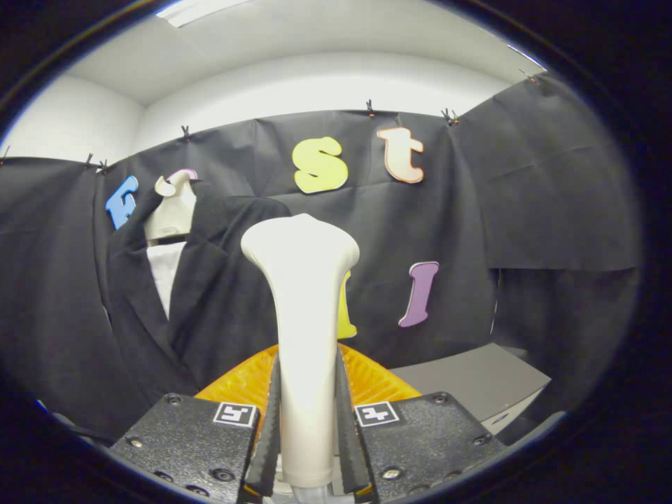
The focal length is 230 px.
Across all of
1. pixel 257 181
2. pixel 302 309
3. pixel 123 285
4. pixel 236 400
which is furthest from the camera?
pixel 257 181

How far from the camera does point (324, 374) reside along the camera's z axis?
0.103 m

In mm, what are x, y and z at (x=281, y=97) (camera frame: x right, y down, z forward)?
(-220, -805, 759)

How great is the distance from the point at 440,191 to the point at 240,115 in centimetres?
92.6

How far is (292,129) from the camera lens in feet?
2.550

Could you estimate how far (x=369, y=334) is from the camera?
0.812 meters

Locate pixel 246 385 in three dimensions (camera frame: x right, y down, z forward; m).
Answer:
(-0.040, 0.072, 0.082)

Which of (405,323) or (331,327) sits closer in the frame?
(331,327)

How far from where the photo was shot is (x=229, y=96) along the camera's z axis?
2.392 feet

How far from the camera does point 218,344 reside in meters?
0.284

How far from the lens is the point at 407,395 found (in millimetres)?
77

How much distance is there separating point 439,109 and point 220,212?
113.2 cm

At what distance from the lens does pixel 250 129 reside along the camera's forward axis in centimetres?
76.3

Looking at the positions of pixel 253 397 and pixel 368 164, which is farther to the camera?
pixel 368 164

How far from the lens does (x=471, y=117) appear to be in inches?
23.44

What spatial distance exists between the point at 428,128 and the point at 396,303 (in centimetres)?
87.6

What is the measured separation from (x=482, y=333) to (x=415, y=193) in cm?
81.3

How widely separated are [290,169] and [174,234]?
0.570 metres

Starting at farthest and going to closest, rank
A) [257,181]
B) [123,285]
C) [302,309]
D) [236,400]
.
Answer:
[257,181] > [123,285] > [302,309] > [236,400]

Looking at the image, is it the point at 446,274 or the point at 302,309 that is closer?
the point at 302,309

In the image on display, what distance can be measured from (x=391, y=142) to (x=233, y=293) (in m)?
0.844

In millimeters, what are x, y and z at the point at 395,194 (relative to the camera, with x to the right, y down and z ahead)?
(221, -241, 785)

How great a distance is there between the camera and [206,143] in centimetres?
73.9
